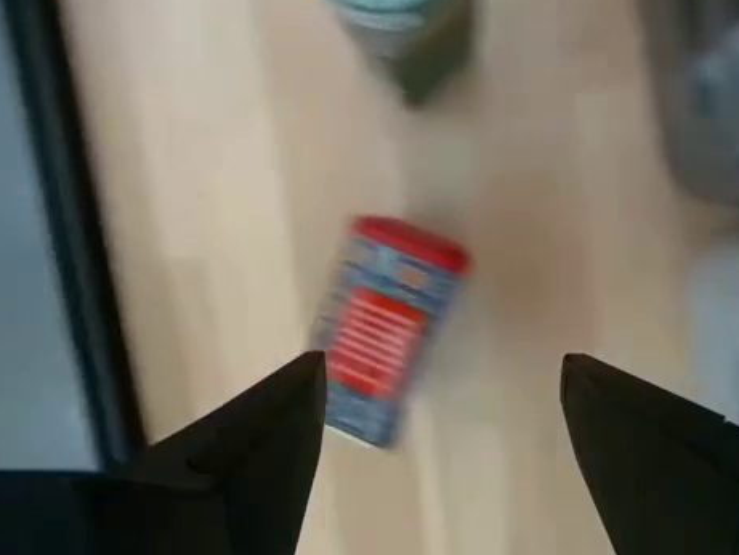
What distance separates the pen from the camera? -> No pen visible.
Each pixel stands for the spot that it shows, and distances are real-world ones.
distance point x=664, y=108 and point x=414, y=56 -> 12.4 centimeters.
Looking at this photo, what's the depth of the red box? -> 18.9 centimeters.
